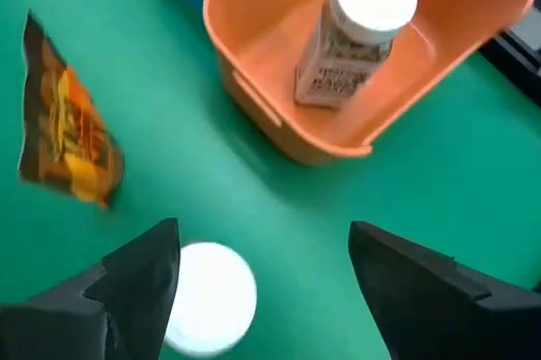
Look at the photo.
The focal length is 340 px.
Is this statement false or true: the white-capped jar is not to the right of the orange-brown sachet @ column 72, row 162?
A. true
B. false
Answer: B.
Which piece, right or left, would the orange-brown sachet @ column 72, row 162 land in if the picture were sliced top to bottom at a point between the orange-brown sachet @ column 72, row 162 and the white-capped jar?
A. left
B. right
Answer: A.
